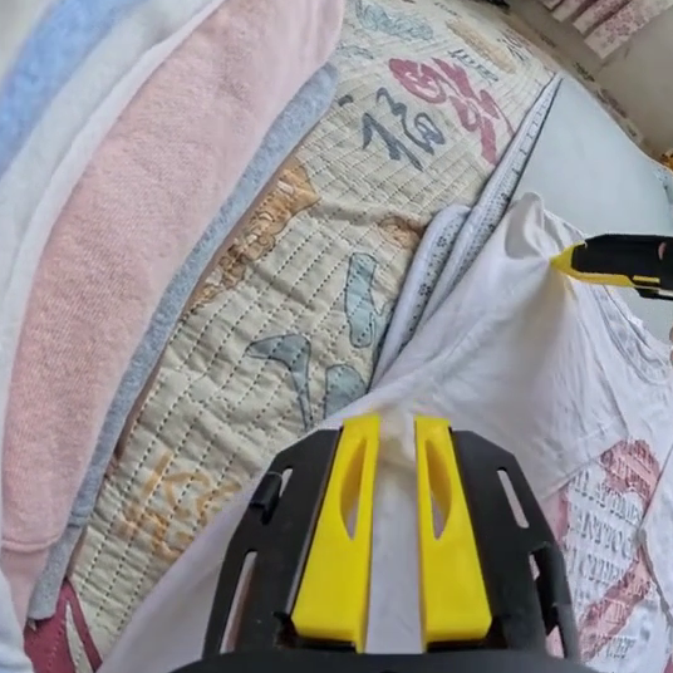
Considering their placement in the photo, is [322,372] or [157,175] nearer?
[157,175]

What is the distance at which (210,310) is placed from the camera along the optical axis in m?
0.24

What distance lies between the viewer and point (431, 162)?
1.205 ft

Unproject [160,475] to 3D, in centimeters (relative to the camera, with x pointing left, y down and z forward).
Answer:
(10.9, 7.7, 19.0)

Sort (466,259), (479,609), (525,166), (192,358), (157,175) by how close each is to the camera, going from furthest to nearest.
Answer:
(525,166) > (466,259) > (192,358) > (157,175) > (479,609)

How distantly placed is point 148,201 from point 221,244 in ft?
0.41

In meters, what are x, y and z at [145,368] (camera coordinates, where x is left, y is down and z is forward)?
(0.098, 0.012, 0.168)

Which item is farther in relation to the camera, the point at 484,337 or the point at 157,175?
the point at 484,337

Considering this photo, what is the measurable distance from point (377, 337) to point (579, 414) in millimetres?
215

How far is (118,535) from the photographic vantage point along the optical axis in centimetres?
17.1

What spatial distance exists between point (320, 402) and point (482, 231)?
0.23m

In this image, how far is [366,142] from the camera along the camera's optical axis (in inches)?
13.81

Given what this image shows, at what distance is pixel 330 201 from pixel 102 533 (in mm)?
297

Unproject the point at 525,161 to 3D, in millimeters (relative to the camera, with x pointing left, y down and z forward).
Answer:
(-249, -259, 426)

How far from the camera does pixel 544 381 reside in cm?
28.0

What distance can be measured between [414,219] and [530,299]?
0.14 metres

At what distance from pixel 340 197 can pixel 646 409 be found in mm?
440

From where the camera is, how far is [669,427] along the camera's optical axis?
34.6 cm

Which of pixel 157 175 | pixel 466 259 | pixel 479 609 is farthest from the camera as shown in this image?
pixel 466 259

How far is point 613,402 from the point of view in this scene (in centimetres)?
30.8

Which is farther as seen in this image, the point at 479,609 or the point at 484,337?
the point at 484,337

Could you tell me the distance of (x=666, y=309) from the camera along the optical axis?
459 mm

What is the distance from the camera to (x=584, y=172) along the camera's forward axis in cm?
49.8
